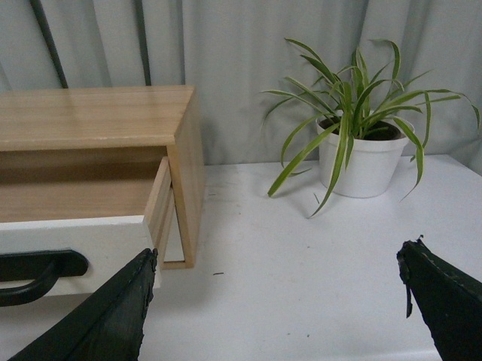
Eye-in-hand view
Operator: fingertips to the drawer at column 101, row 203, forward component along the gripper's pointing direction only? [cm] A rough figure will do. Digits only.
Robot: 23
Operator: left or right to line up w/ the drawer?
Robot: left
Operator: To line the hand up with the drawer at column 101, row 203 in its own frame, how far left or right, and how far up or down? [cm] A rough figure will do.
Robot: left 18; down 14
